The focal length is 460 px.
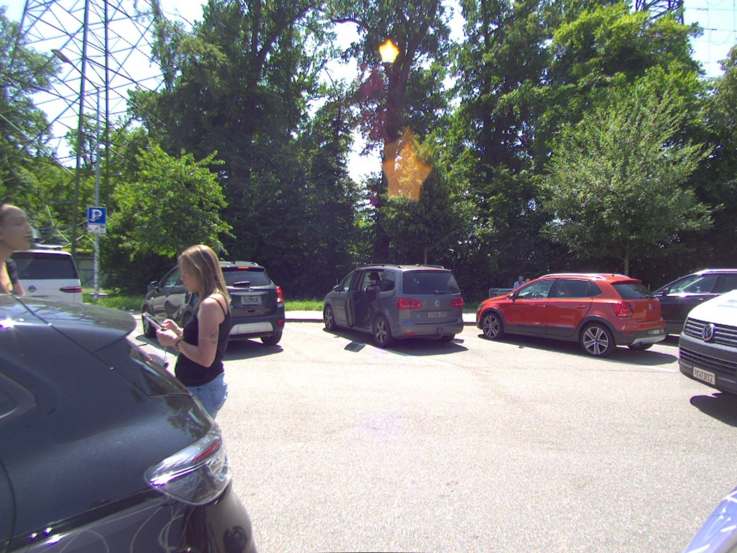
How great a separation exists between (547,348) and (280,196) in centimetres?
2201

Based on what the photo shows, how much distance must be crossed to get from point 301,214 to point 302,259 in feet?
9.26

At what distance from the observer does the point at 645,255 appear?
2087 centimetres

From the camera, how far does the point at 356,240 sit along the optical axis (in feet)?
88.8

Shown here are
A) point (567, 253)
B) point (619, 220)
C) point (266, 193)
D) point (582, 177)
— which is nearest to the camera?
point (619, 220)

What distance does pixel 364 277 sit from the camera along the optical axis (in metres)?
10.3

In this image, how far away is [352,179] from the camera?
2653 cm

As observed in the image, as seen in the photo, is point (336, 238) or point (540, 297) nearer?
point (540, 297)

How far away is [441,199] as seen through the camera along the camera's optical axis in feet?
57.7

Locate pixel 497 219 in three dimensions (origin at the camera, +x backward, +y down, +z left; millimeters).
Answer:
(-26967, -3261, -7645)

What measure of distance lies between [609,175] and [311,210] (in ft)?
53.7

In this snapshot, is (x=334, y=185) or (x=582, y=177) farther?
(x=334, y=185)

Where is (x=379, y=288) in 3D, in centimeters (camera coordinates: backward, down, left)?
(-968, 24, -24)

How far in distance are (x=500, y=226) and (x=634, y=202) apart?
9701 millimetres

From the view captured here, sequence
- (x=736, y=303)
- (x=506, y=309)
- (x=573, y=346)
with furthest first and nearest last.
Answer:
(x=506, y=309), (x=573, y=346), (x=736, y=303)

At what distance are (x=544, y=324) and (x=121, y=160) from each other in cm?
2718

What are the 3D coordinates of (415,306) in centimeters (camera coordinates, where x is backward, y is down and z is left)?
(-878, 56, -91)

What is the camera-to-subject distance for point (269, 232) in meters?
26.0

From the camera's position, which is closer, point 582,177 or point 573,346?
point 573,346

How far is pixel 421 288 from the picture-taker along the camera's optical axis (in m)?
9.42

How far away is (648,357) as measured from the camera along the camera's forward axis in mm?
8089

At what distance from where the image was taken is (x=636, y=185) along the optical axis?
15.9 metres

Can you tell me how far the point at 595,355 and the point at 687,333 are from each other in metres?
2.96
